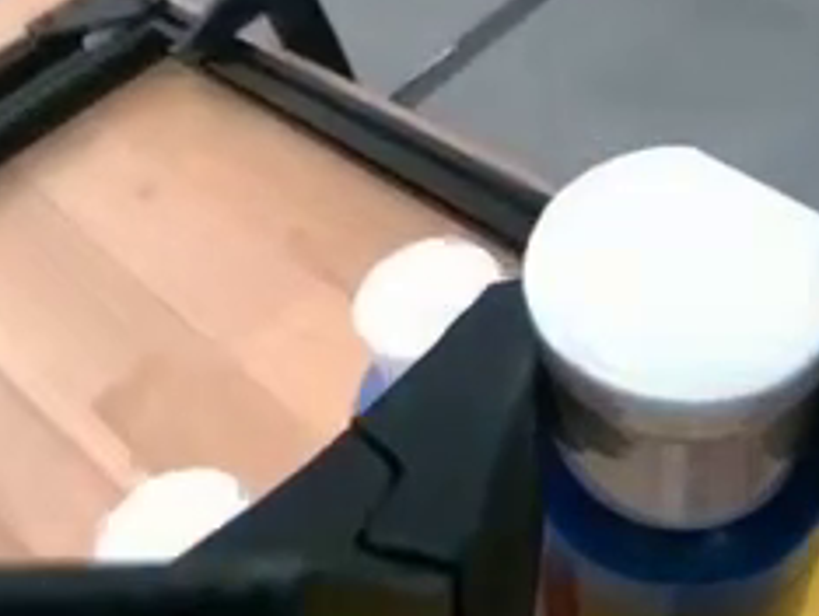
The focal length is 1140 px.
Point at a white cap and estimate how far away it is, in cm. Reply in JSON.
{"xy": [432, 274], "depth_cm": 20.6}
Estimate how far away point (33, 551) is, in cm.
38.6
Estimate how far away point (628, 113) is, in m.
1.849
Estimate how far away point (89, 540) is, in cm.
38.3
